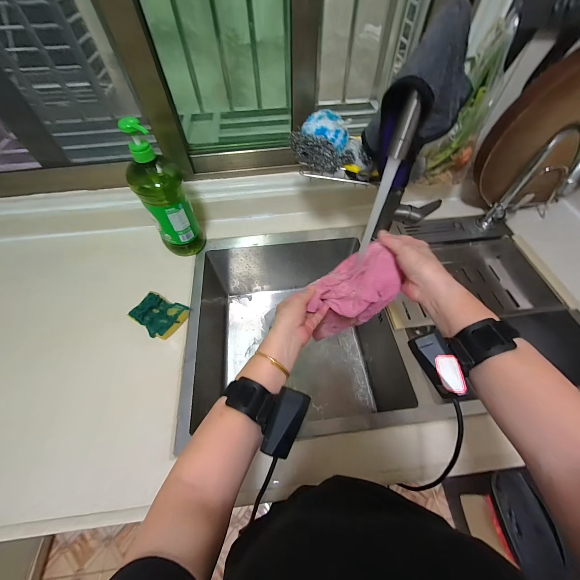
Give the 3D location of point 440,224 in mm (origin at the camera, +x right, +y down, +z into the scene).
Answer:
(395, -173, 678)

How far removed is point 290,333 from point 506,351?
0.770 feet

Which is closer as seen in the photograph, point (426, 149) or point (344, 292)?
point (344, 292)

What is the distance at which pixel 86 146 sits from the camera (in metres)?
0.620

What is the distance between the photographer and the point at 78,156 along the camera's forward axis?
0.603 m

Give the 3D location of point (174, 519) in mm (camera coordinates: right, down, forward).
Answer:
(-93, 186, 209)

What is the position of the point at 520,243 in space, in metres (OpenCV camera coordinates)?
(0.548, -0.110, 0.613)

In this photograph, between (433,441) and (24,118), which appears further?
(24,118)

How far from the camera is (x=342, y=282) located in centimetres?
43.2

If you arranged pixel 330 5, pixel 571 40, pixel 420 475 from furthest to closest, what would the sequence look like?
1. pixel 330 5
2. pixel 571 40
3. pixel 420 475

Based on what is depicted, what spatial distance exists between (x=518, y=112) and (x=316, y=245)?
50.0cm

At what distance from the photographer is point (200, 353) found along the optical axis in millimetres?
501

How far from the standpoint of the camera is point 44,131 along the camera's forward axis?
1.738 ft

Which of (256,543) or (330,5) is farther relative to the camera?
(330,5)

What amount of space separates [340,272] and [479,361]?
0.231m

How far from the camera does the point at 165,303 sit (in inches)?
20.81

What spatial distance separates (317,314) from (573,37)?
66.1 centimetres

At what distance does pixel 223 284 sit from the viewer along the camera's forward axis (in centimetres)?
73.3

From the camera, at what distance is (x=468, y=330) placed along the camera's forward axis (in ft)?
0.904

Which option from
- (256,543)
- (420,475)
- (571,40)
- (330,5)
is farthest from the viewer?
(330,5)

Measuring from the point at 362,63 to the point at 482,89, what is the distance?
1.769ft

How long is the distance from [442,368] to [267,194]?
1.776 feet

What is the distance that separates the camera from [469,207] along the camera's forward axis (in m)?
0.685
